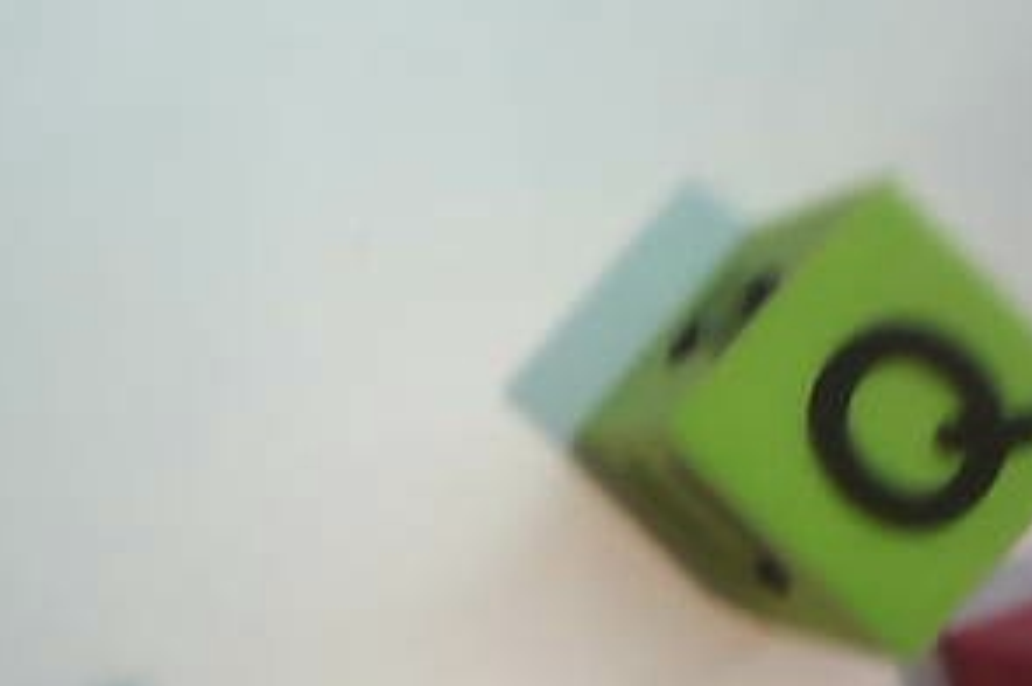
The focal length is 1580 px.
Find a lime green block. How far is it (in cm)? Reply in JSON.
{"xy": [837, 439], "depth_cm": 23.2}
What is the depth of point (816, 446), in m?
0.23
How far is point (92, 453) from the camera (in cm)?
26.6
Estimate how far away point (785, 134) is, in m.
0.28
